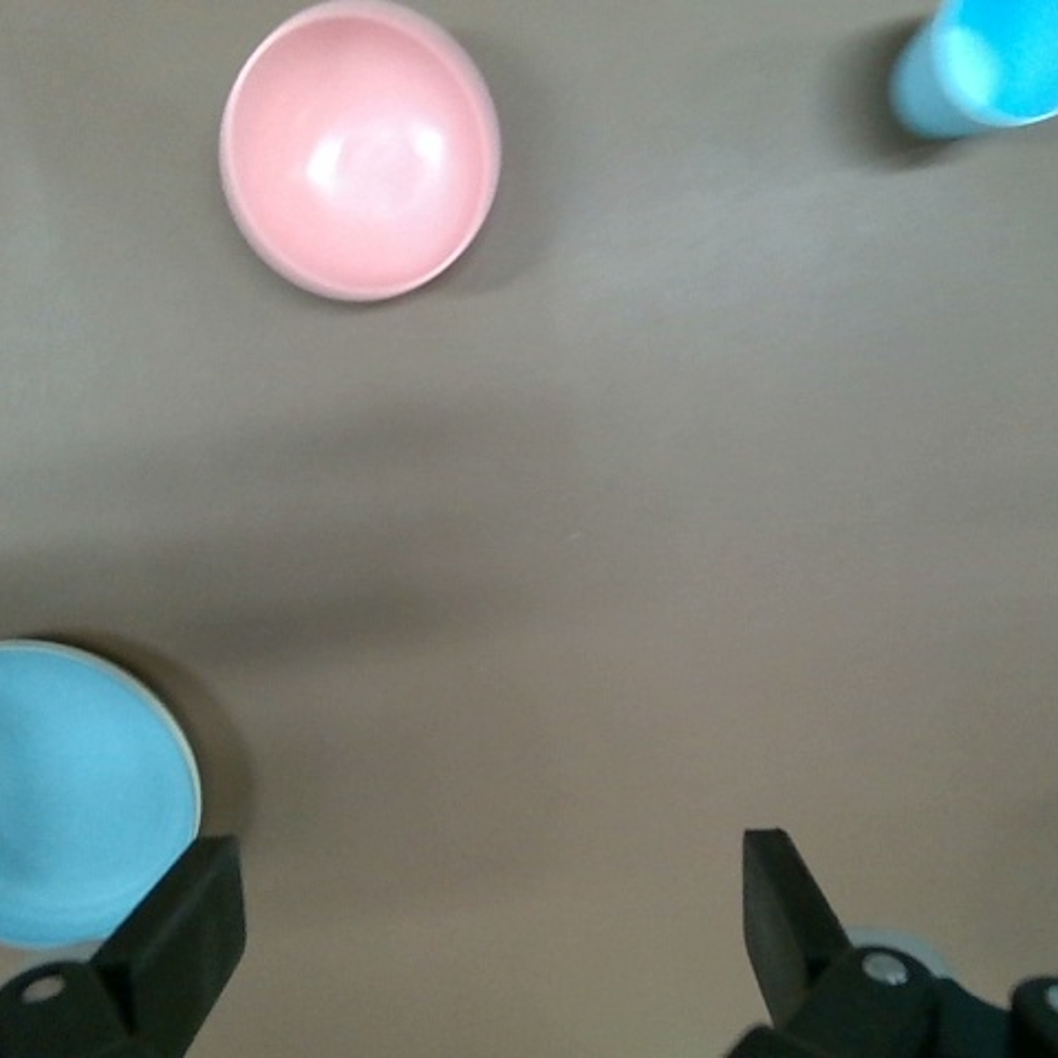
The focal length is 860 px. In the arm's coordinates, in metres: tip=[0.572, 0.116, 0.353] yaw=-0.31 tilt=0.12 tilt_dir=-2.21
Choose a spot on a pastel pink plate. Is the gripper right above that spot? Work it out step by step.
Pastel pink plate: pixel (358, 144)
Where the gripper would land: (551, 494)
Offset right in the picture ≈ -0.101 m
Offset up in the picture ≈ 0.193 m
Picture right, in the arm's axes = (cos(yaw), sin(yaw)) = (cos(-0.31), sin(-0.31)) = (0.952, -0.305)
Picture up, in the arm's axes = (-sin(yaw), cos(yaw)) = (0.305, 0.952)
Move = offset right × picture right + offset up × picture up = -0.101 × (0.952, -0.305) + 0.193 × (0.305, 0.952) = (-0.037, 0.215) m
Goal = tip + move = (0.572, 0.116) + (-0.037, 0.215) = (0.535, 0.331) m
Distance to move = √((-0.037)² + 0.215²) = 0.218 m
Lined up (within 0.02 m)? 0.218 ≥ 0.02, so no
